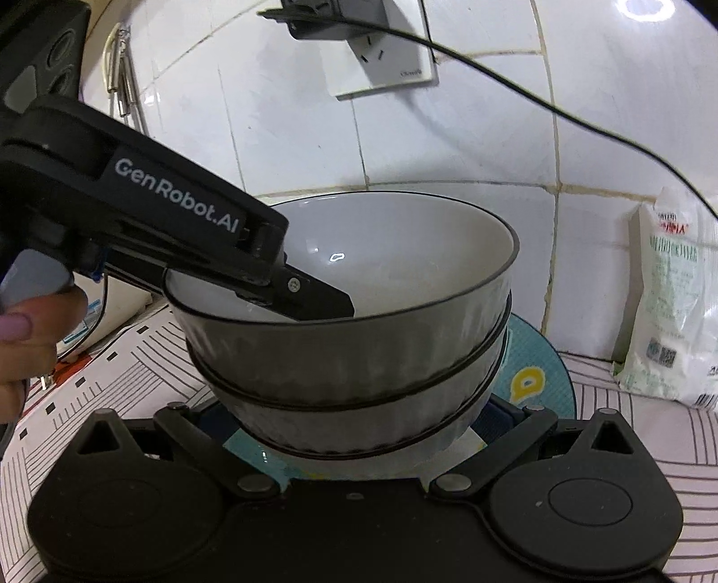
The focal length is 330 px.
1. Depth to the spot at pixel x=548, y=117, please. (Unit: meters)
0.165 m
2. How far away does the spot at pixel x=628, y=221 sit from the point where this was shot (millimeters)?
168 mm
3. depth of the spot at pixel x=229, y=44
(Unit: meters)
0.242 m
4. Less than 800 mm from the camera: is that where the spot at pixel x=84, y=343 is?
yes
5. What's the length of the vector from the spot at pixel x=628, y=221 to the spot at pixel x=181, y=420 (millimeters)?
269 mm
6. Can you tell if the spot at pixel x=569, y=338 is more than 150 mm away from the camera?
yes
